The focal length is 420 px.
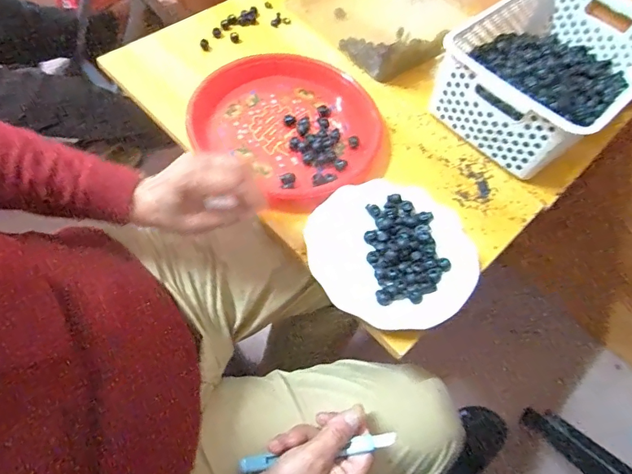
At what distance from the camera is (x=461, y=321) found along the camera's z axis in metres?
1.052

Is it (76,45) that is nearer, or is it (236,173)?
(236,173)

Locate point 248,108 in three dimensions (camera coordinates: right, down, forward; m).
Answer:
(-0.097, -0.182, 0.592)

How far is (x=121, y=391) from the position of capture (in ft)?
1.297

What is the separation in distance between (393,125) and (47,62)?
1.175m

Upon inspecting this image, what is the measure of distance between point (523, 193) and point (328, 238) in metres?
0.280

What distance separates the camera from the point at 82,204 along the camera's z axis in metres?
0.395

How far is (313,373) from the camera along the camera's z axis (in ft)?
1.714

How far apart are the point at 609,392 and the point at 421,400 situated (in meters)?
0.742

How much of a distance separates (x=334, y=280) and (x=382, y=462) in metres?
0.192

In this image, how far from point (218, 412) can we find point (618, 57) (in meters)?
0.752

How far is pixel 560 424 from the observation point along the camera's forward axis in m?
0.835

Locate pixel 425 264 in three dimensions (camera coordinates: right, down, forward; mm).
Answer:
(121, 31, 485)

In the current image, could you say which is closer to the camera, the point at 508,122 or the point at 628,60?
the point at 508,122

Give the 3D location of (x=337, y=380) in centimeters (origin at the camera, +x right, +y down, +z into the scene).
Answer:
(2.4, 16.8, 50.0)

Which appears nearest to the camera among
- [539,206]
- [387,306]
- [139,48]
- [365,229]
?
[387,306]

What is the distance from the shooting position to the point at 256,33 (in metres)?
0.689

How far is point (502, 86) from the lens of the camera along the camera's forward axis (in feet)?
1.709

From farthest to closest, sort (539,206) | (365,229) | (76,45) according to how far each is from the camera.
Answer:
1. (76,45)
2. (539,206)
3. (365,229)

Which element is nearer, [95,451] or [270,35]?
[95,451]

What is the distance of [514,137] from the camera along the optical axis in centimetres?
55.2

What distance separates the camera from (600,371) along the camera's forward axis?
1.007 metres

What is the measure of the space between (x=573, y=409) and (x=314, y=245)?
85.2 cm
